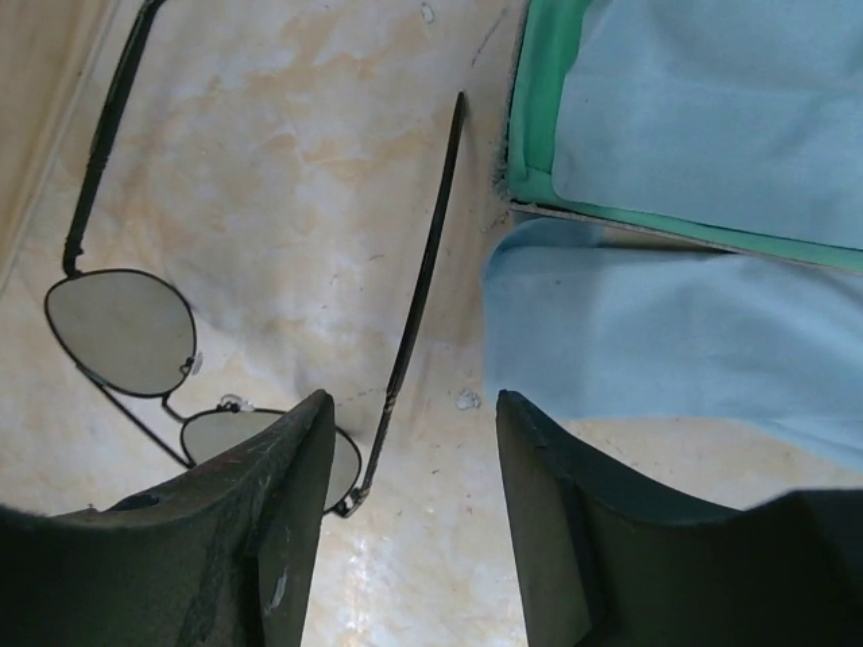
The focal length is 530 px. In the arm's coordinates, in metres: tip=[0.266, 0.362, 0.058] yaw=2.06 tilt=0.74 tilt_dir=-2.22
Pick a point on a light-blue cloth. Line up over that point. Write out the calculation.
Light-blue cloth: at (600, 333)
Going straight down, the gripper lands at: (465, 359)
Error right in the image: about 0.046 m
Error up in the image: about 0.016 m
Image right, in the arm's axes = (cos(yaw), sin(yaw)) = (cos(2.06), sin(2.06)) = (-0.470, 0.883)
Image up, in the arm's axes = (-sin(yaw), cos(yaw)) = (-0.883, -0.470)
Move = error right * image right + error up * image up = 0.046 * (-0.470, 0.883) + 0.016 * (-0.883, -0.470) = (-0.036, 0.033) m
Goal = tip + move = (0.266, 0.362) + (-0.036, 0.033) = (0.230, 0.395) m
Distance to move = sqrt((-0.036)^2 + 0.033^2) = 0.049 m
Lined up before moving (within 0.02 m)? 0.049 >= 0.02, so no
